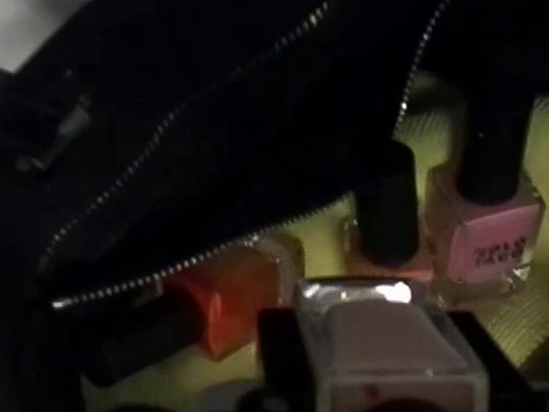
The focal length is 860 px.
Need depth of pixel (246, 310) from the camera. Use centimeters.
Looks like 26.5 centimeters.
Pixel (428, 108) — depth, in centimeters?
That's 26.9 centimeters.
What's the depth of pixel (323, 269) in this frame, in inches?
11.1 inches from the camera.
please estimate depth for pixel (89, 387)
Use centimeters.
Approximately 25.8 centimeters.
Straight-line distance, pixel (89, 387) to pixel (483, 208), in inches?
Straight line: 5.1 inches.
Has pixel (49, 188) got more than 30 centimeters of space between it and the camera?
No
